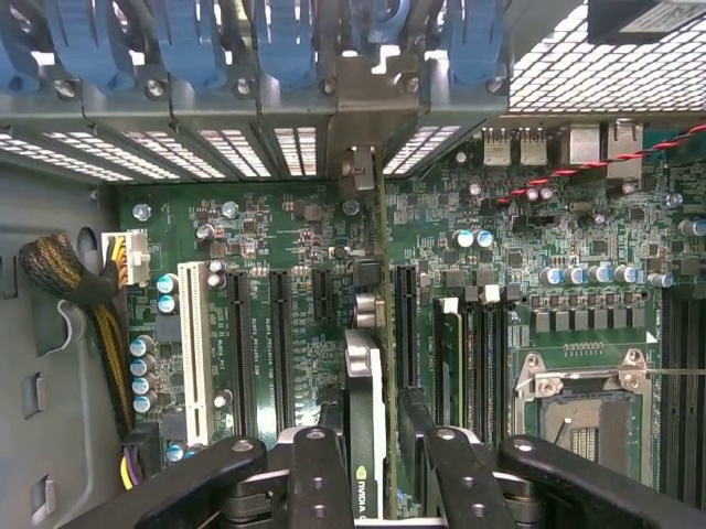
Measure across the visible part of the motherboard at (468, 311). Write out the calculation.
True size ≈ 27.7 cm
Endpoints: (127, 305), (663, 315)
Size in the image = √((663 - 127)² + (315 - 305)²) = 536 px
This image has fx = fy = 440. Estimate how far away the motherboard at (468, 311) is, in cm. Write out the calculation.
Distance = focal length · true size / size in the image = 440 · 27.7 / 536 = 22.7 cm
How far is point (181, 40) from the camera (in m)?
0.087
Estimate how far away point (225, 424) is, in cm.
21.5
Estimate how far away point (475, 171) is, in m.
0.218
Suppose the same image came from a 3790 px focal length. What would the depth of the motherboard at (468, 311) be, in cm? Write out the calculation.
Distance = focal length · true size / size in the image = 3790 · 27.7 / 536 = 195.9 cm
